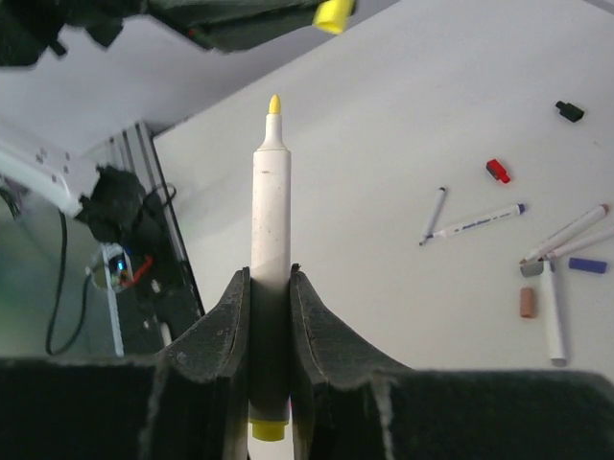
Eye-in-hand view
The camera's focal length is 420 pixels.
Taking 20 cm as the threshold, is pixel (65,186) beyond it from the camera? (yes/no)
yes
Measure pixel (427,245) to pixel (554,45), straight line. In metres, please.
about 0.371 m
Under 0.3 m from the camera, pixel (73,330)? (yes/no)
no
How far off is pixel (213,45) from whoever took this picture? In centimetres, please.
about 22.0 cm
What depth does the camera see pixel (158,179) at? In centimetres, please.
about 70.0 cm
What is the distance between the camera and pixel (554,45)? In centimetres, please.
about 61.5 cm
